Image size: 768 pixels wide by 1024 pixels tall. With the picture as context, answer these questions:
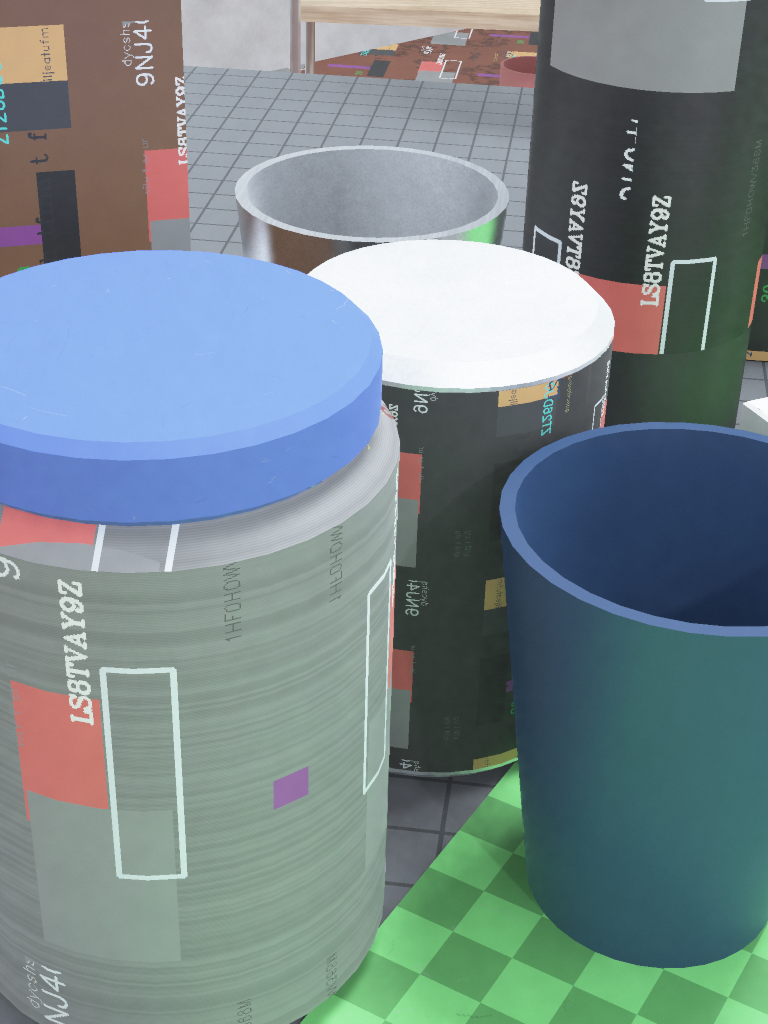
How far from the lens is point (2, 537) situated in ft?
0.832

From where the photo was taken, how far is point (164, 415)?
0.824 feet

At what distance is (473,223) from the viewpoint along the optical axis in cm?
41.3

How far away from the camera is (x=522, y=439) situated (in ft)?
1.104

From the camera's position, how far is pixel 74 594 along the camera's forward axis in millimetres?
252

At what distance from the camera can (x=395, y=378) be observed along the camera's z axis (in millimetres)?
329

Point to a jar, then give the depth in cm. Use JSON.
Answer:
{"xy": [191, 639], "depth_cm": 25.7}

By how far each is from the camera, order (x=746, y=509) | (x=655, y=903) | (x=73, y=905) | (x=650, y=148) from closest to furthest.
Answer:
(x=73, y=905) → (x=655, y=903) → (x=746, y=509) → (x=650, y=148)

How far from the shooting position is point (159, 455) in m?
0.243

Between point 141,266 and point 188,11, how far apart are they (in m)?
2.903

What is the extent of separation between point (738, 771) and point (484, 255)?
14.0 centimetres

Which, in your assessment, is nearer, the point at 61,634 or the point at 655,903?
the point at 61,634

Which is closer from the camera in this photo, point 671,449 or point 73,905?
point 73,905

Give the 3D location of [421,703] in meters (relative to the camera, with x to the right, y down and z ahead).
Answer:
(0.009, 0.044, 0.369)

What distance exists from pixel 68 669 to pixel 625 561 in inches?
5.50

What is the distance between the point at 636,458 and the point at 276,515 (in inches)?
4.40

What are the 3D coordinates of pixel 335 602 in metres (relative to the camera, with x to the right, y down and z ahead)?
(-0.008, 0.015, 0.270)

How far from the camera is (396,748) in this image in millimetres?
377
